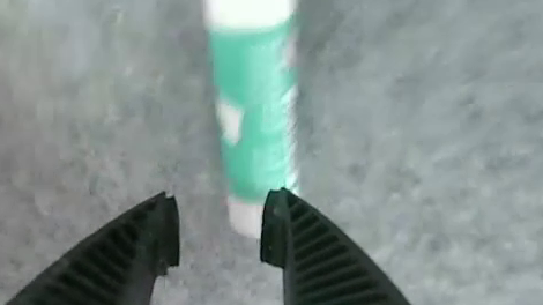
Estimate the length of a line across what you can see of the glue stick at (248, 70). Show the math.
Actual span ≈ 2.0 cm
Edge pixels: (213, 70), (295, 70)
Apparent span = 295 - 213 = 82 px
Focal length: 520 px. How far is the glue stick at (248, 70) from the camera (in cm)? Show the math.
Distance from the camera = focal length * actual span / apparent span = 520 * 2.0 / 82 = 12.7 cm
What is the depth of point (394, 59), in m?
0.127
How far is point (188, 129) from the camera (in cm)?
14.3
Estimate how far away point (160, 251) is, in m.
0.120
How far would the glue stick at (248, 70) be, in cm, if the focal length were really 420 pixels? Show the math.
Distance from the camera = focal length * actual span / apparent span = 420 * 2.0 / 82 = 10.2 cm
